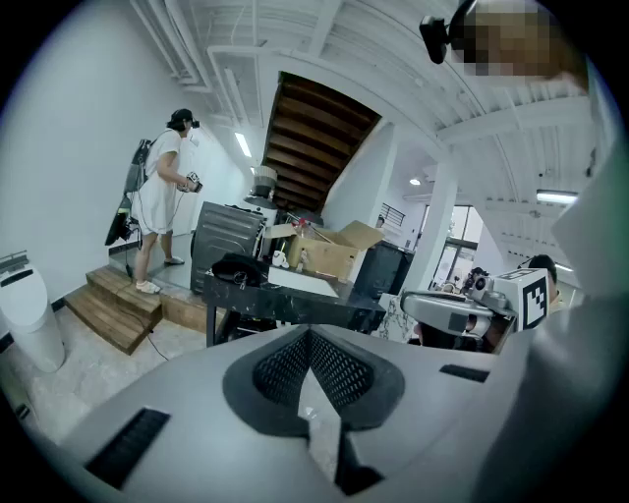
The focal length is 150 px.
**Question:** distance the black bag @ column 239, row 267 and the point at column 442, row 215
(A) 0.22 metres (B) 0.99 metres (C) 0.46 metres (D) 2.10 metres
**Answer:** (D)

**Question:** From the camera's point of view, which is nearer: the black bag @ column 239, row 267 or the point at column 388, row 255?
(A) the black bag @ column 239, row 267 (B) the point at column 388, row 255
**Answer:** (A)

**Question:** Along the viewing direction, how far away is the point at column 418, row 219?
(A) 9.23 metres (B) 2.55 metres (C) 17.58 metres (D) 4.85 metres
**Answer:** (D)

